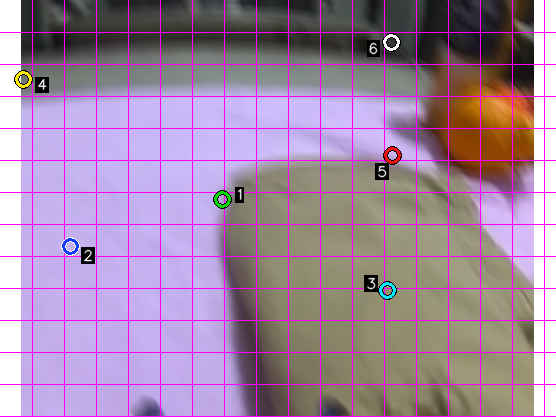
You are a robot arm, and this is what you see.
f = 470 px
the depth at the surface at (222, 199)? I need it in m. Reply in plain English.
The depth of the surface at (222, 199) is 0.380 meters.
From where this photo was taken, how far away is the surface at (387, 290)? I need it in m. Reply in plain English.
The scene depth at the surface at (387, 290) is 0.253 meters.
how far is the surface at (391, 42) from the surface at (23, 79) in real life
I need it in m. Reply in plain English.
The Euclidean distance from the surface at (23, 79) to the surface at (391, 42) measures 1.812 meters.
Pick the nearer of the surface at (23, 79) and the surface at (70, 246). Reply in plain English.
Between the surface at (23, 79) and the surface at (70, 246), the one closer to the camera is the surface at (70, 246).
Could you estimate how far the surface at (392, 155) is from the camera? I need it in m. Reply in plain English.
The camera sees the surface at (392, 155) at a depth of 0.486 meters.
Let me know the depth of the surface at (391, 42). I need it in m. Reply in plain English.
The surface at (391, 42) lies at roughly 2.396 meters from the camera.
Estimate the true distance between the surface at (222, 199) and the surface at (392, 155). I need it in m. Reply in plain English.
The estimated distance from the surface at (392, 155) to the surface at (222, 199) is 0.203 meters.
